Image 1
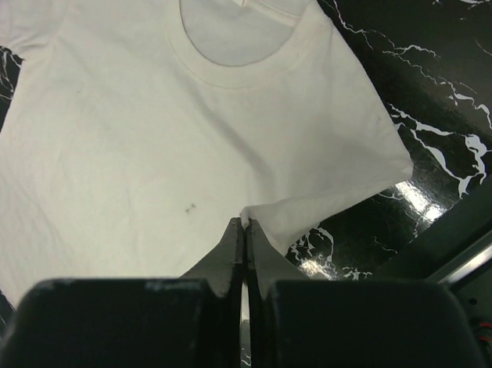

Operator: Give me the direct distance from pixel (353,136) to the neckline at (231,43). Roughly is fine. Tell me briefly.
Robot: Just about 160 mm.
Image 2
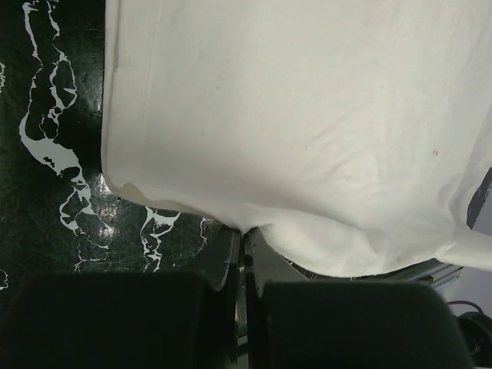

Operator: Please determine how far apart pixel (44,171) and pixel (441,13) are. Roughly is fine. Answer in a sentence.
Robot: The distance is about 381 mm.
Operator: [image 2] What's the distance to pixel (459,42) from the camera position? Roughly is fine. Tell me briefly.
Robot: Close to 344 mm.
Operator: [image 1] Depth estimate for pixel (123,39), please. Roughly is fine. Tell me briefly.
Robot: Looks like 377 mm.
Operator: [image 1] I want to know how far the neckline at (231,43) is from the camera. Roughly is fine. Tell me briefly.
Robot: Roughly 324 mm.
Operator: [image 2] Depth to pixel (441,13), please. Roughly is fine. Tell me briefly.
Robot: Around 305 mm.
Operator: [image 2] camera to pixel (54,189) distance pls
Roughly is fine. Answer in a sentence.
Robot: Its depth is about 162 mm.
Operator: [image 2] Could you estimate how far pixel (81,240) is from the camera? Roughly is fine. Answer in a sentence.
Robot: Its depth is about 180 mm.
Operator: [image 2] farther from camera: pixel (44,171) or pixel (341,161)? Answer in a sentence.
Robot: Pixel (341,161) is the farther one.
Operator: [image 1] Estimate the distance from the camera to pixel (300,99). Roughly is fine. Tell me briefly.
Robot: Around 306 mm.
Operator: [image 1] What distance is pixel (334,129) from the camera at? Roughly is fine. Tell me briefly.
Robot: Looks like 298 mm.
